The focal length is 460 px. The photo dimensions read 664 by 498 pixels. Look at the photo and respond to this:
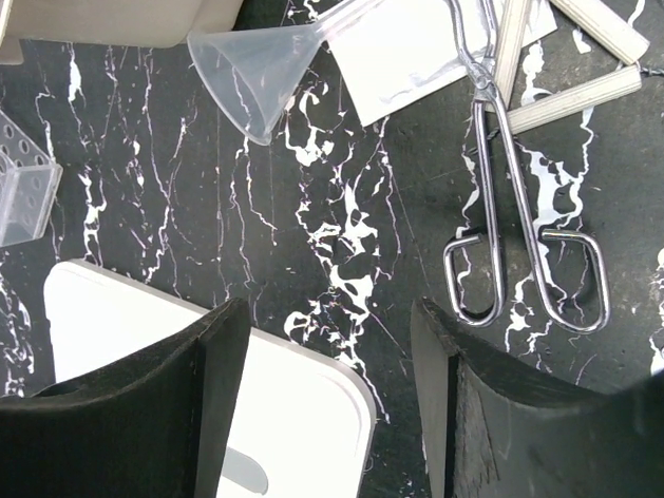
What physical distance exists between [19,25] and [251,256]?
169 millimetres

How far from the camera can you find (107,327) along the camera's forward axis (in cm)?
36.0

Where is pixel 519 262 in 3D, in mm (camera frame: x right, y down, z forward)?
(93, 6, 222)

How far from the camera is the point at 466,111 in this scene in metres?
0.22

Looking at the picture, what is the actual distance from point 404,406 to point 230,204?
166mm

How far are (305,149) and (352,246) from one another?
61mm

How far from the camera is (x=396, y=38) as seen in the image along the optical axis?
218mm

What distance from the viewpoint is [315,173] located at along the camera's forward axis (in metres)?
0.26

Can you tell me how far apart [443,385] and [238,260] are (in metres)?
0.23

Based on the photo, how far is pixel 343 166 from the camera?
0.827ft

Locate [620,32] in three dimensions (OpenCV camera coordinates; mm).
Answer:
(114, -86, 175)

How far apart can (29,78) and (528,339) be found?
15.25 inches

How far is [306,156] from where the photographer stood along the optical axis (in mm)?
261

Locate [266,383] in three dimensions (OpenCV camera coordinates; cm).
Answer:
(-4.3, 8.9, 30.5)

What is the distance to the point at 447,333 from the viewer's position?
0.11m

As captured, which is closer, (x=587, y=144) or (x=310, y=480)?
(x=587, y=144)

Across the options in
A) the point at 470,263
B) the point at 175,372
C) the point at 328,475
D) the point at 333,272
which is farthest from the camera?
the point at 328,475

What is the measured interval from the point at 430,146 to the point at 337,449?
197 mm

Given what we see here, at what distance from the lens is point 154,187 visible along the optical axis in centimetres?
31.9

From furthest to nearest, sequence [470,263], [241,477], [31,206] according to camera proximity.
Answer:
[31,206]
[241,477]
[470,263]

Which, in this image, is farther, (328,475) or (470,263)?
(328,475)

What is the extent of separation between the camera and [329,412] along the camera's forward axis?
0.29 meters

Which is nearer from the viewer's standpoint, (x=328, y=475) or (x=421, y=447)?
(x=421, y=447)
